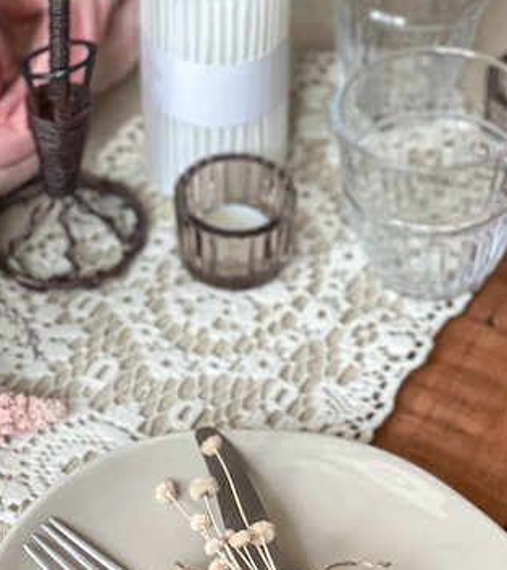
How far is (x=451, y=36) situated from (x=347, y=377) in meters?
0.29

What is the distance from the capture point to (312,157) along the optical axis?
0.99 meters

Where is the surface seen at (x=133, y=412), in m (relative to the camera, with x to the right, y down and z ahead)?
(-0.07, 0.08, 0.81)

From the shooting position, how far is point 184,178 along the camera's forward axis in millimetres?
897

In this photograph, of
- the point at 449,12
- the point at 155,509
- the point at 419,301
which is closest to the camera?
the point at 155,509

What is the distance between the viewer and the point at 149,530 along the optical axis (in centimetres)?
74

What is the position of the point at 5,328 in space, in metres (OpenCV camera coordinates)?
(-0.16, 0.03, 0.86)

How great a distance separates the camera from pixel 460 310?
879 mm

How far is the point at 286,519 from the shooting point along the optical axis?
29.3 inches

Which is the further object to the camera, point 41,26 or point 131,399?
point 41,26

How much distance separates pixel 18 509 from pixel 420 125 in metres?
0.41

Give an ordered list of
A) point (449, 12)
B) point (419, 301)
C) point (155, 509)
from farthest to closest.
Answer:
1. point (449, 12)
2. point (419, 301)
3. point (155, 509)

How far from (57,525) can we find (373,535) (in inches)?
6.7

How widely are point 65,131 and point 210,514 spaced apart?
9.9 inches

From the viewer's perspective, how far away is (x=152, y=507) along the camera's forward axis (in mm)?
744

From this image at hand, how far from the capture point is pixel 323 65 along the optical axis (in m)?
1.05

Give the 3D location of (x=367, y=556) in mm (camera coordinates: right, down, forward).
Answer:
(61, 144, 733)

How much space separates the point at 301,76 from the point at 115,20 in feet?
0.47

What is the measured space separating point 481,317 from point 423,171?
99 millimetres

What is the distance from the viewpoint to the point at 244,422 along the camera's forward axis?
81 centimetres

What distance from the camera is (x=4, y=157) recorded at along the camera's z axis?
909 millimetres

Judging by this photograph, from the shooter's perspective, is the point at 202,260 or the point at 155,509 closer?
the point at 155,509

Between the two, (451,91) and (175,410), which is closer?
(175,410)
